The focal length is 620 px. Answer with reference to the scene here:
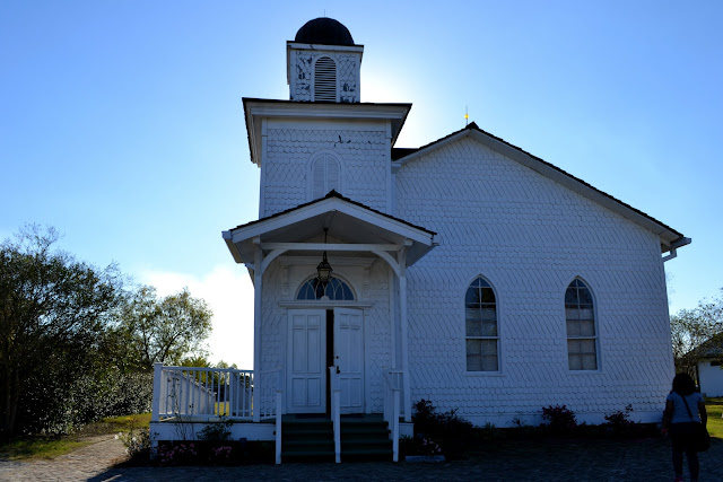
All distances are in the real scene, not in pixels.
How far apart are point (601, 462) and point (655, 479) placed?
1.68 metres

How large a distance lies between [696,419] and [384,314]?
6.69 metres

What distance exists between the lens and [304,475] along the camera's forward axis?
9.23m

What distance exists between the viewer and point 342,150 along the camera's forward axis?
566 inches

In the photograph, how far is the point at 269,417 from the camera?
12180 millimetres

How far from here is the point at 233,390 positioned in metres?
11.6

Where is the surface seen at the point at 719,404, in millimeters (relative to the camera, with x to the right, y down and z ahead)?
(17914, 8207, 30859)

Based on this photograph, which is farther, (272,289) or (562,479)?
(272,289)

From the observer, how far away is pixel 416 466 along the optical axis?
33.6 feet

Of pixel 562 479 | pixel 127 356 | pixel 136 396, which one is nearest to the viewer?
pixel 562 479

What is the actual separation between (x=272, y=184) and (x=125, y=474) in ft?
22.1

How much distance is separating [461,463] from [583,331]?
6.22 metres

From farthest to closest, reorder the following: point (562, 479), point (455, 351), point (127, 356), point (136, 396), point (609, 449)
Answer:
point (136, 396)
point (127, 356)
point (455, 351)
point (609, 449)
point (562, 479)

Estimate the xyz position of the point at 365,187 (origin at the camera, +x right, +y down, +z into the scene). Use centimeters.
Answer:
(9, -123, 1422)

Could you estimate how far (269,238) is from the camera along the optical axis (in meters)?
12.0

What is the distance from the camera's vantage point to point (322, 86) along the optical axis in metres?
15.6

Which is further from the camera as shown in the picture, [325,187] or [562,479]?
[325,187]

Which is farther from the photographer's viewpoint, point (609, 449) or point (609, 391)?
point (609, 391)

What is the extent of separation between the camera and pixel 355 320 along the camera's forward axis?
13.2 m

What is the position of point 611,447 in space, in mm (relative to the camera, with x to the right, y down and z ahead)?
(5094, 4209, 12539)

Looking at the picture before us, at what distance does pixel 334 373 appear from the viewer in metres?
11.2

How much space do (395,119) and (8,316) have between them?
413 inches

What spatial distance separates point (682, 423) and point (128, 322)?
654 inches
